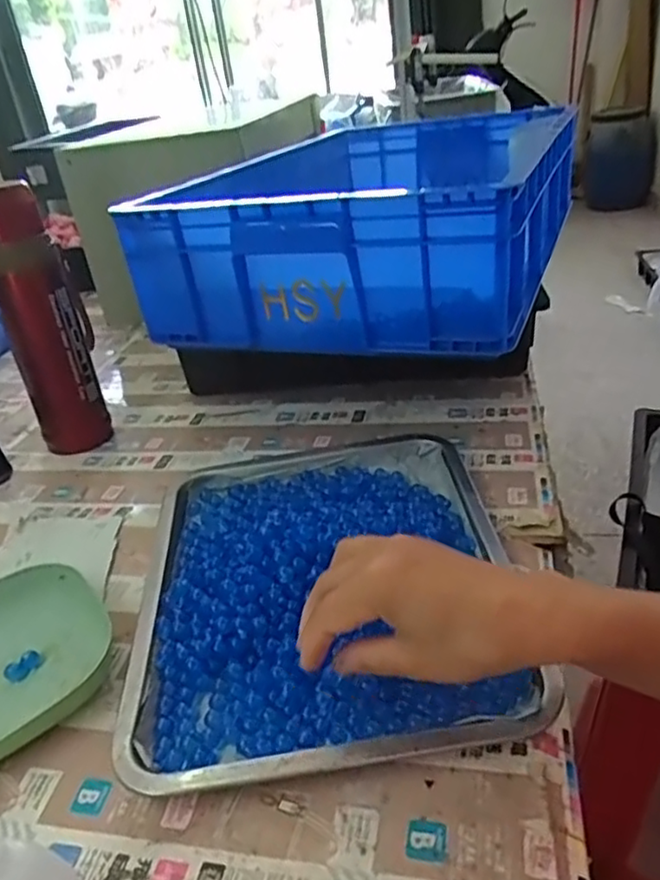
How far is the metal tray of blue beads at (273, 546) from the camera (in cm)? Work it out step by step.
Edges: (111, 747), (562, 679)
Physical size ≈ 33.6 cm
Apparent size = sqrt((562 - 111)^2 + (747 - 679)^2) = 456 px
Focal length ≈ 660 px
Depth = focal length * physical size / apparent size = 660 * 33.6 / 456 = 48.6 cm
